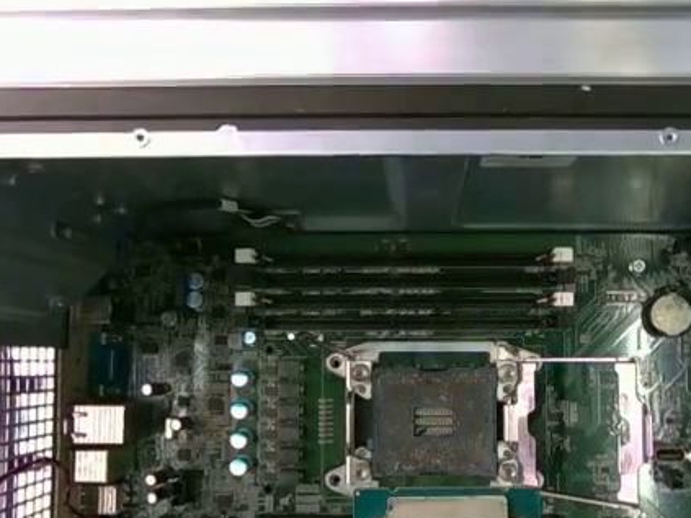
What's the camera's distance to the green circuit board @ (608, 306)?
11.9 inches
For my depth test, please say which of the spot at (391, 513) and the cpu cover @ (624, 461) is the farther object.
The cpu cover @ (624, 461)
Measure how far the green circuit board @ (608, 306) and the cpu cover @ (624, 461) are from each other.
2.9 inches
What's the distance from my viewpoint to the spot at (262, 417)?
12.2 inches
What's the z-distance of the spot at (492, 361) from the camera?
11.9 inches
